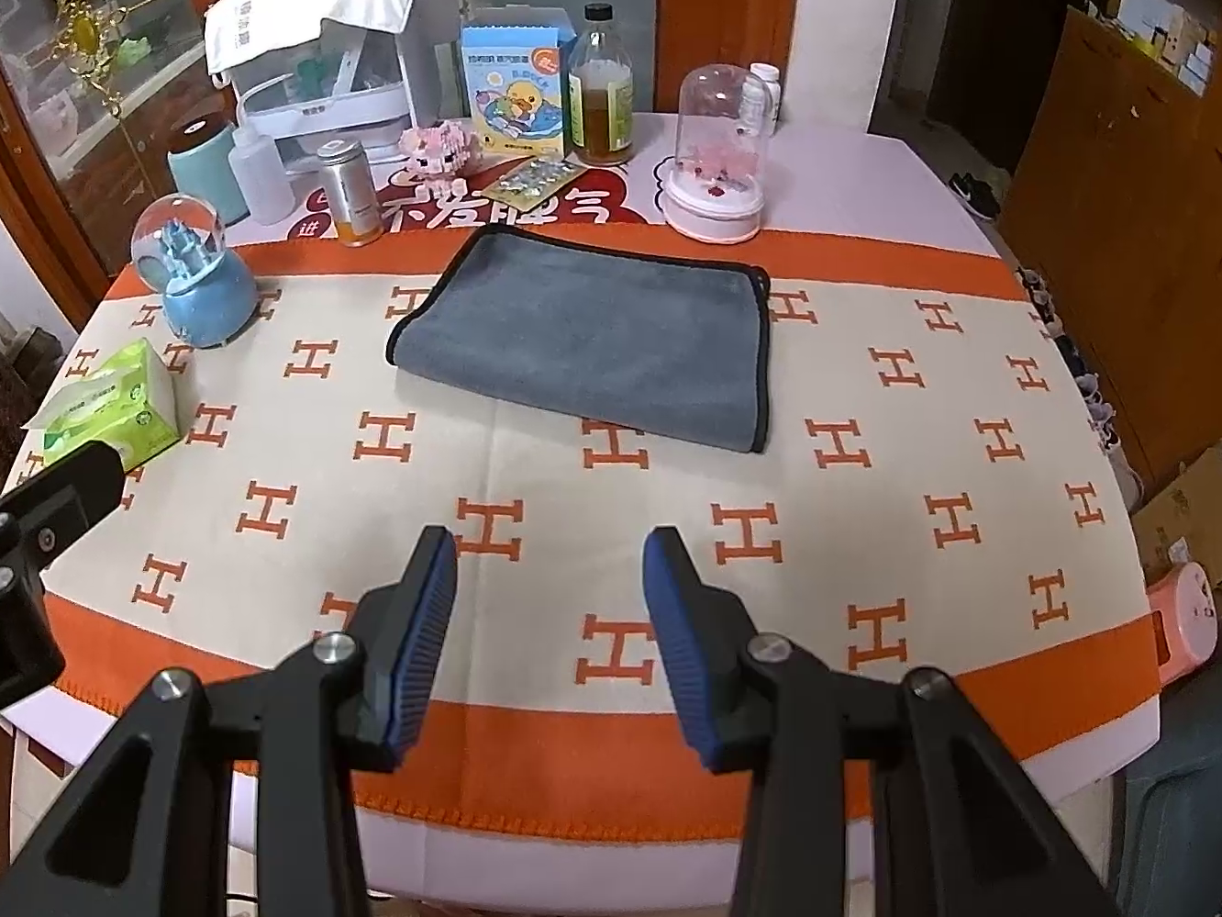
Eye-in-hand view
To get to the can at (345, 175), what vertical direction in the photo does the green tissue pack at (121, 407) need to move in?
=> up
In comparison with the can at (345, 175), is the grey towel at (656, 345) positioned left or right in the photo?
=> right
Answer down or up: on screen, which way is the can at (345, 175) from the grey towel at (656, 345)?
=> up
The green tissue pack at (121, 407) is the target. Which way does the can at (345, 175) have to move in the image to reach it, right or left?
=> left
